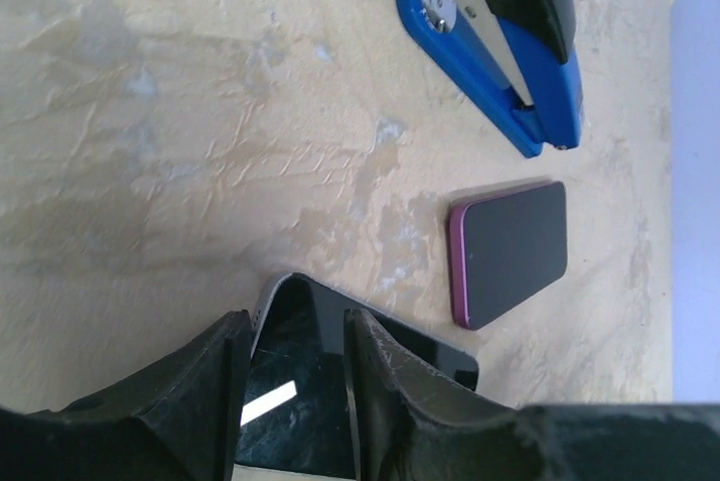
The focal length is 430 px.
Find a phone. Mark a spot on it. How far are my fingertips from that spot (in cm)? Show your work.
Where the fingertips would meet: at (297, 319), depth ≈ 14.8 cm
Phone: at (508, 252), depth ≈ 25.8 cm
Forward = object depth - fingertip depth = 25.8 - 14.8 = 11.0 cm
Right of the fingertips ≈ 12.0 cm
Down from the fingertips ≈ -2.1 cm
Straight-line distance = √(forward² + right² + down²) = √(11.0² + 12.0² + (-2.1)²) = 16.4 cm
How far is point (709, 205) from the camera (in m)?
0.553
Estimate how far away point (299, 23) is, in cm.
16.5
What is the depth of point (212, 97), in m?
0.143
